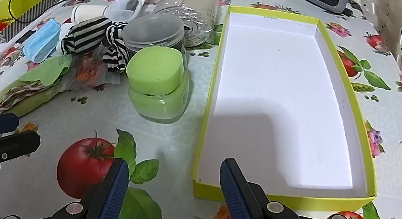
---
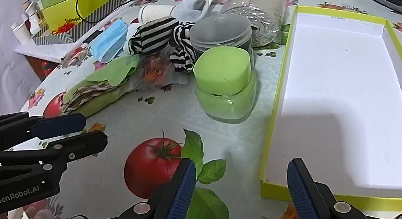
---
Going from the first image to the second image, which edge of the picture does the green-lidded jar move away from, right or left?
left
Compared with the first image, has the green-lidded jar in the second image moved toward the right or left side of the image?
right
